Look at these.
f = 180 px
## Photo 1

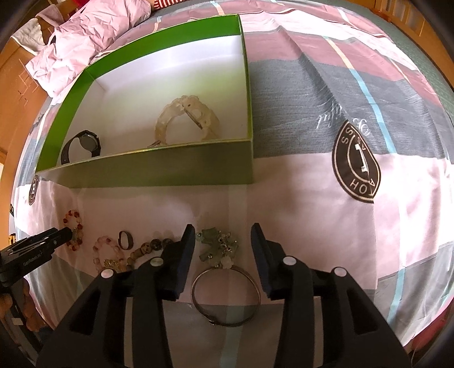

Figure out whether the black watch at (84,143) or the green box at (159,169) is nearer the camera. The green box
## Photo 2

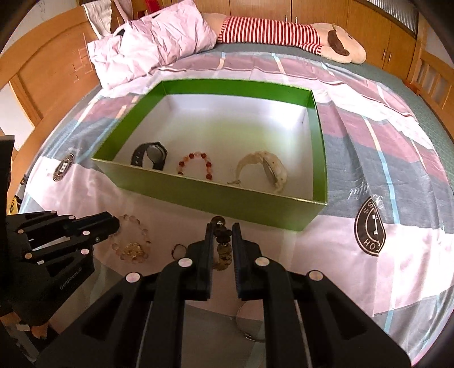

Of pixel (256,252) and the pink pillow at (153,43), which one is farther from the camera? The pink pillow at (153,43)
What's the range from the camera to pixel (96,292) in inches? Approx. 6.0 inches
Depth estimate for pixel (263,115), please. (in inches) Approx. 11.4 inches
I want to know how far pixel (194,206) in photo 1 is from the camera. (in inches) Approx. 6.0 inches
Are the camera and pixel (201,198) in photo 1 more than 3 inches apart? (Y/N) Y
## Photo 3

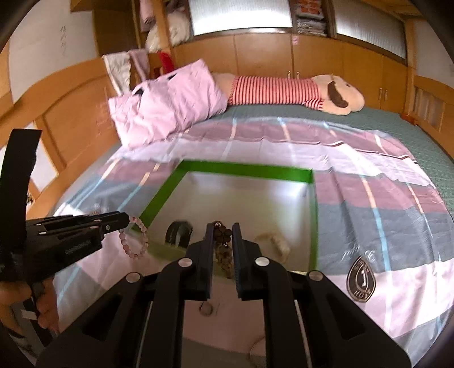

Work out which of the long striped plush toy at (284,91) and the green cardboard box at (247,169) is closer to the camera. The green cardboard box
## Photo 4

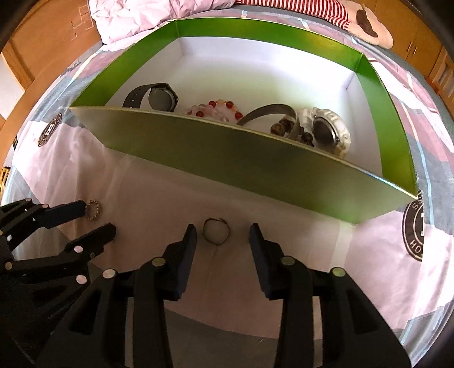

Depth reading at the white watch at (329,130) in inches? Approx. 4.6 inches
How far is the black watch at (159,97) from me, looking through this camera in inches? Approx. 6.1 inches
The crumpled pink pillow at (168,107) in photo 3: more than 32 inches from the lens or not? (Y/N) N
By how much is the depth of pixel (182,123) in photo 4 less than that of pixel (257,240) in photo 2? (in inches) 4.0 inches
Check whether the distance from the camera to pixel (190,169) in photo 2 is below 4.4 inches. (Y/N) N
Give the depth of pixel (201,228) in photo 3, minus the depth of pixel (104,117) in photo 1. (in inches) 4.0 inches
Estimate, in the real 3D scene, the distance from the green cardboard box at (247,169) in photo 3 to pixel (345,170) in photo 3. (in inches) Approx. 11.1 inches
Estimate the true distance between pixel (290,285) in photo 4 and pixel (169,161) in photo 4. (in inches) Approx. 4.8 inches
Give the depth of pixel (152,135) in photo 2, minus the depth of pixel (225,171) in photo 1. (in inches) 6.8 inches
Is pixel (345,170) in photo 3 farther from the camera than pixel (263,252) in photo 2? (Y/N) Y
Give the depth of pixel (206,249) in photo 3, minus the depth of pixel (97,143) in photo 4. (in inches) -3.0 inches
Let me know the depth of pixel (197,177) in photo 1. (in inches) Approx. 5.4 inches
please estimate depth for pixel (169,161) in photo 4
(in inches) Approx. 5.4 inches
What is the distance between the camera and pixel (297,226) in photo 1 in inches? Approx. 5.2 inches
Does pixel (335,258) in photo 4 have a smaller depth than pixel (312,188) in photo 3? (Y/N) Y
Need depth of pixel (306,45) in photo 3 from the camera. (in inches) Approx. 30.4 inches
